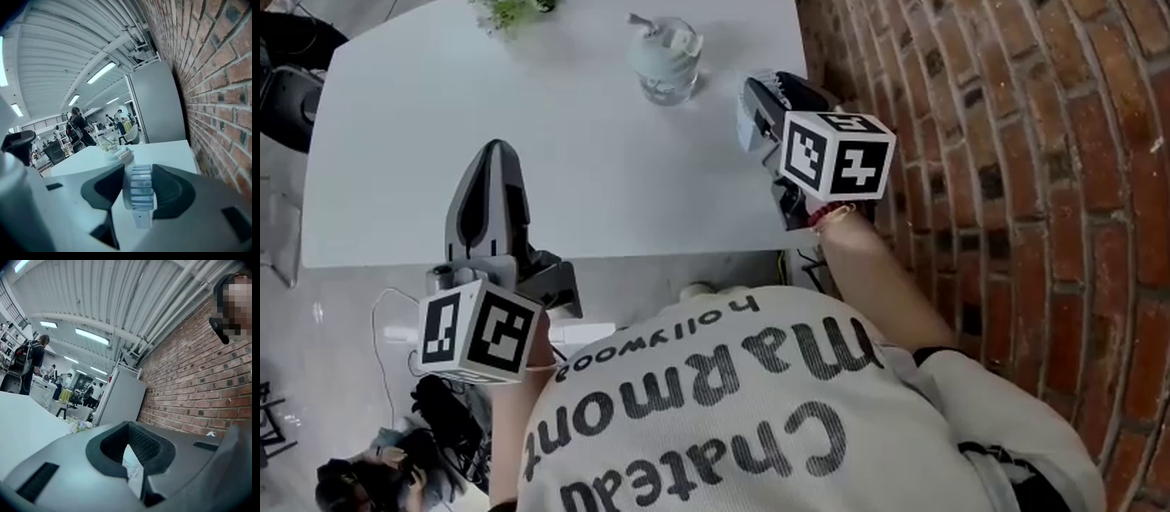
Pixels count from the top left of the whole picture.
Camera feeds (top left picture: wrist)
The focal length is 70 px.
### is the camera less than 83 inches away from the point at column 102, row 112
No

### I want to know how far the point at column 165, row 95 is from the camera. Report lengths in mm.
Estimated at 720 millimeters.

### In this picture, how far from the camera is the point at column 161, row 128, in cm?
Roughly 84.5 centimeters.

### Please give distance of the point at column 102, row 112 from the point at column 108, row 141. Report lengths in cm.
About 483.4 centimeters, straight-line.

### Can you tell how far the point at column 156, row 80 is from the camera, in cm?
Depth: 71.9 centimeters.

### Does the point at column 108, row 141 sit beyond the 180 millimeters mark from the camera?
Yes

